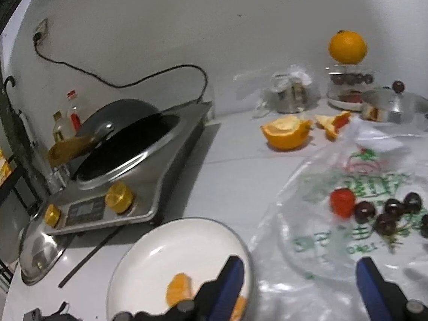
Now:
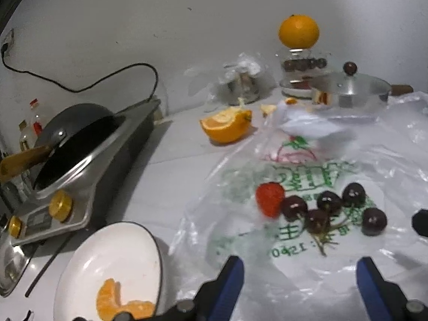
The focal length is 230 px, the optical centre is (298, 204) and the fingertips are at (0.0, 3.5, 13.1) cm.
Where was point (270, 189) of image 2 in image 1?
[344, 195]
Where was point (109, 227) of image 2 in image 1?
[178, 221]
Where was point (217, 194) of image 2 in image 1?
[295, 197]
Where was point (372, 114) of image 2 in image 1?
[424, 132]
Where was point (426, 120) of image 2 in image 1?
out of view
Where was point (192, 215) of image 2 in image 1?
[272, 215]
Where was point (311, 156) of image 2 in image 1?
[376, 168]
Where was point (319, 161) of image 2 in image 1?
[381, 171]
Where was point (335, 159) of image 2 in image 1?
[393, 171]
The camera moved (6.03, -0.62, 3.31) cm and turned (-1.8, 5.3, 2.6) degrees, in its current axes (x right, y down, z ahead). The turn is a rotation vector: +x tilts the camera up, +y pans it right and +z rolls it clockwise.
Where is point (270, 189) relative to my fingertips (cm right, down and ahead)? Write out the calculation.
In image 1: (344, 195)
Lens distortion: small
Corrected for the turn = (344, 195) rotated by (1.8, -5.3, -2.6) degrees = (322, 186)
Shift in x = 322 − 270 = 52 px
Pixels from centre = 322 − 298 = 24 px
Depth = (focal length × move right − pixels from centre × move ahead) / shift = (230 × 6.03 − 24 × 3.31) / 52 = (1386.9 − 79.44) / 52 = 1307.46 / 52 = 25.1 cm
Right of the camera = (x − centre x) × depth / focal length = (270 − 298) × 25.1 / 230 = -3.1 cm
Down from the camera = (y − centre y) × depth / focal length = (189 − 204) × 25.1 / 230 = -1.6 cm
Offset = (right, down, depth) − fingertips = (-3.1, -1.6, 25.1) − (0.0, 3.5, 13.1) = (-3.1, -5.1, 12.0) cm
Would the fingertips close on that exact spot? no
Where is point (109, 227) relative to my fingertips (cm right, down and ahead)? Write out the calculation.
In image 1: (178, 221)
Lens distortion: too large to triangulate
Depth by eye ≈ 21.6 cm
Right of the camera ≈ -23.7 cm
Down from the camera ≈ 2.9 cm
Offset = (right, down, depth) − fingertips = (-23.7, 2.9, 21.6) − (0.0, 3.5, 13.1) = (-23.7, -0.6, 8.5) cm
Would the fingertips close on that exact spot? no
